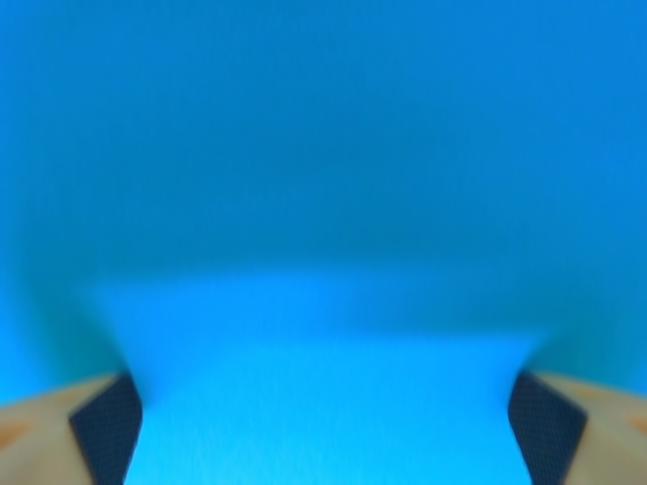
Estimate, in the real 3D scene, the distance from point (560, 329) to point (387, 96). 6.0 cm
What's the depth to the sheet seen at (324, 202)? 6.9 cm
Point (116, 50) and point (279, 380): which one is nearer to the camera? Point (116, 50)
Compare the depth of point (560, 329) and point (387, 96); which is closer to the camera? Point (387, 96)
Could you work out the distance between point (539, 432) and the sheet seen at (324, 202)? 6.5 cm
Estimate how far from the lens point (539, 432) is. 8.1 cm
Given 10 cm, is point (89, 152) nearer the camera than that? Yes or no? Yes
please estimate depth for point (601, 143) 6.3 cm
